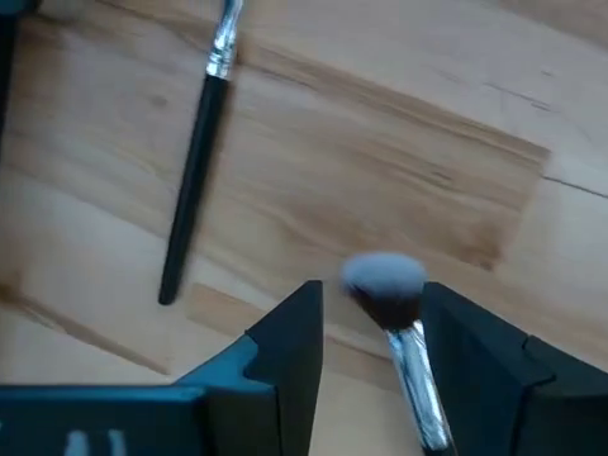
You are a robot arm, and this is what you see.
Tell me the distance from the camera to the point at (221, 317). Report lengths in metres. 0.160 m
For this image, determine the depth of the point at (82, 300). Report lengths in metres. 0.169 m
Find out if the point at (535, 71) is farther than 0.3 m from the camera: No
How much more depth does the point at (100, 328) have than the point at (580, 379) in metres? 0.115 m
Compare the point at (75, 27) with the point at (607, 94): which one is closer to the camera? The point at (607, 94)
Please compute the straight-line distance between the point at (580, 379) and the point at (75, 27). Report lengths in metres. 0.163 m
